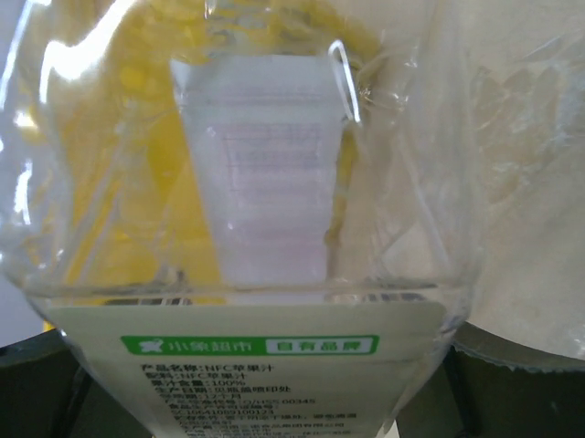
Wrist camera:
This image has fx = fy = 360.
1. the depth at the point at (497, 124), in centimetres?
Its depth is about 22.4 cm.
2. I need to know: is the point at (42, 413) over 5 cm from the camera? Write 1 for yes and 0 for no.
1
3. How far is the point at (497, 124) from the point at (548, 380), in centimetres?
It's about 21.7 cm.
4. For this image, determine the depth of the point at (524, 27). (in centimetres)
Somewhere near 21.3 cm.
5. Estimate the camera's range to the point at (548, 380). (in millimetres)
About 47 mm.
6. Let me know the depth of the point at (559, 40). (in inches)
Looks like 7.7 in.
